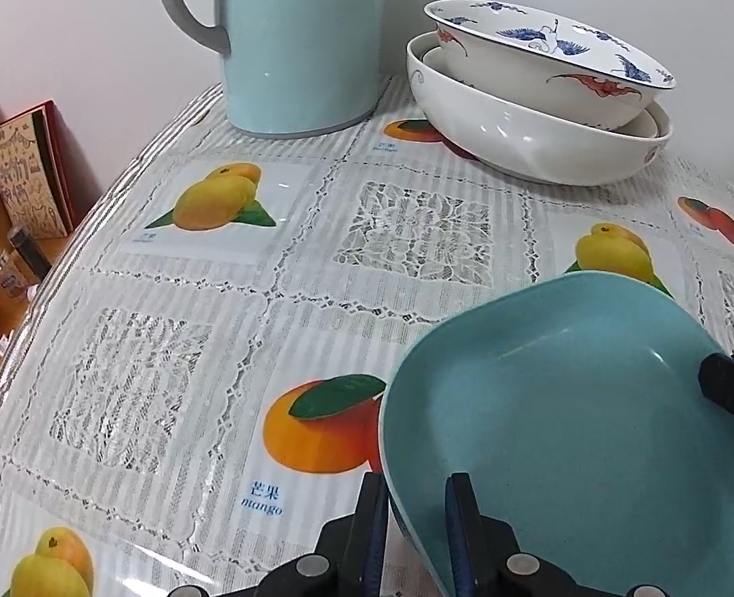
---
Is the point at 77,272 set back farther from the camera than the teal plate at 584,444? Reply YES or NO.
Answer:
YES
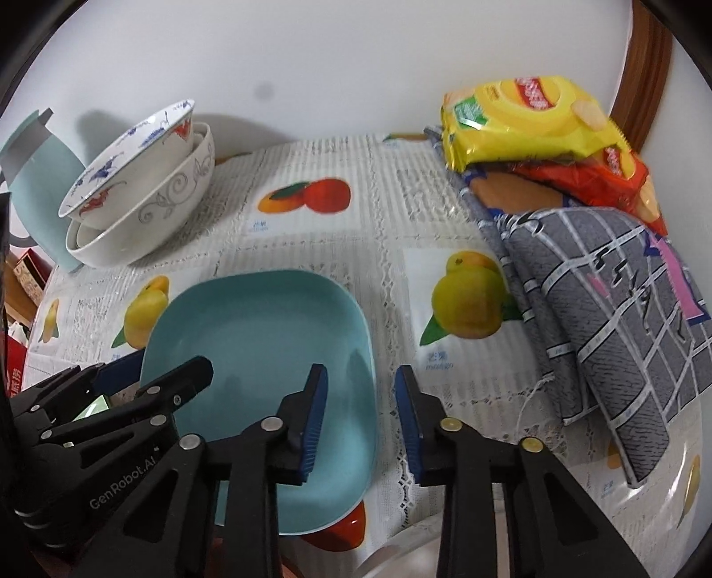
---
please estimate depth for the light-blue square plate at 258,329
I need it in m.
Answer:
0.160
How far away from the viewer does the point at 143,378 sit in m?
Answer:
0.124
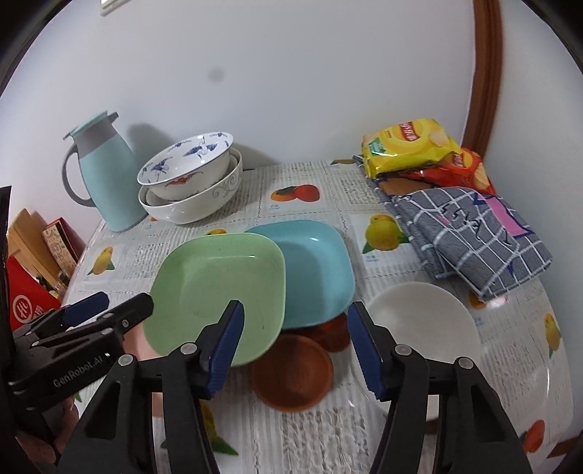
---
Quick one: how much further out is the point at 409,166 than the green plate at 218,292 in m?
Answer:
0.119
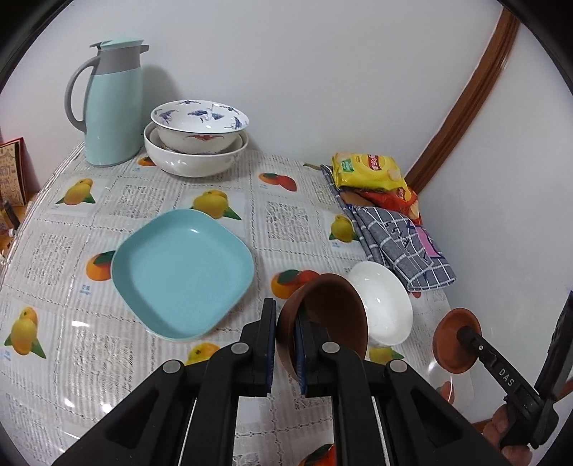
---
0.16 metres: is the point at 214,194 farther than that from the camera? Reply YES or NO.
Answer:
YES
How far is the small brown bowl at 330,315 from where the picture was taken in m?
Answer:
0.141
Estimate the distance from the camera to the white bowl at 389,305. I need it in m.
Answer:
0.294
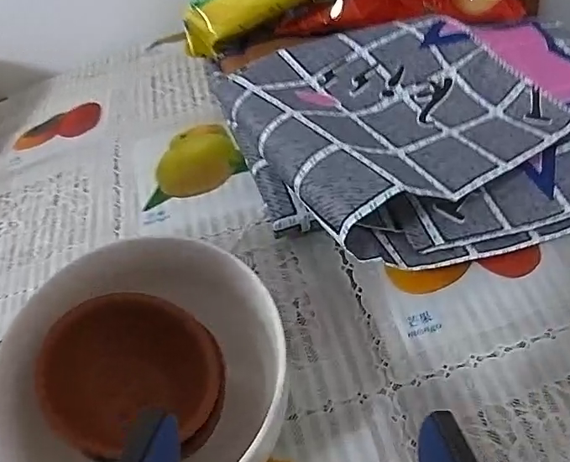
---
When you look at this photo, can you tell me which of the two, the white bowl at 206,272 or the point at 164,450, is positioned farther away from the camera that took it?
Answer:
white bowl at 206,272
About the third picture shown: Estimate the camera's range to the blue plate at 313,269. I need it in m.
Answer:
0.264
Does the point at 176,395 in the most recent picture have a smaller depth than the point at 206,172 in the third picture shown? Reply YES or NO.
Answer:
YES
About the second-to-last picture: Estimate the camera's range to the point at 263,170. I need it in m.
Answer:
0.441
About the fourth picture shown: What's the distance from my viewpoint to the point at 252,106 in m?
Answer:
0.413
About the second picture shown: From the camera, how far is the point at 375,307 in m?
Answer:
0.171
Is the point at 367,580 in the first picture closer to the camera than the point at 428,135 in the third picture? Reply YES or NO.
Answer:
YES
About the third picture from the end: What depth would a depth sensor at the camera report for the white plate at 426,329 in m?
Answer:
0.185
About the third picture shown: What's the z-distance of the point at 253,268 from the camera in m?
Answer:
0.228
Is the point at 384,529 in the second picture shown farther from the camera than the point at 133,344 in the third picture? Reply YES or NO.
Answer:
NO
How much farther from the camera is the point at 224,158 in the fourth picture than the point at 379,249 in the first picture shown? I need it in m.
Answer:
0.095
